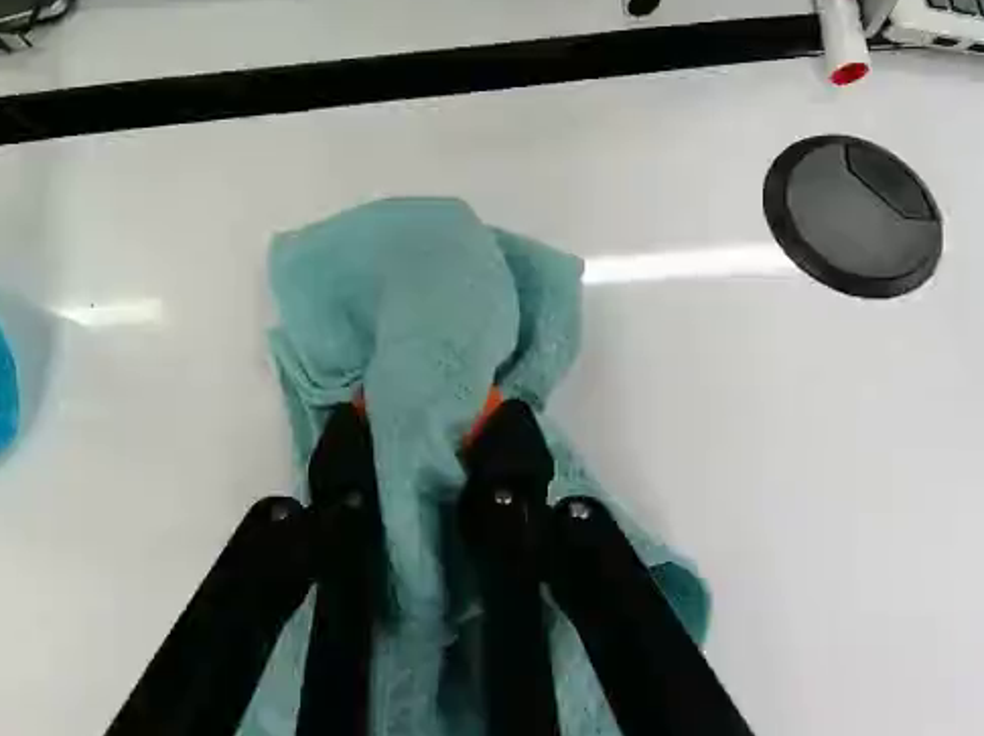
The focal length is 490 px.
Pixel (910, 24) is two centimetres above the table.
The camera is twenty-two centimetres above the table.
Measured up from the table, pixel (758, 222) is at zero centimetres.
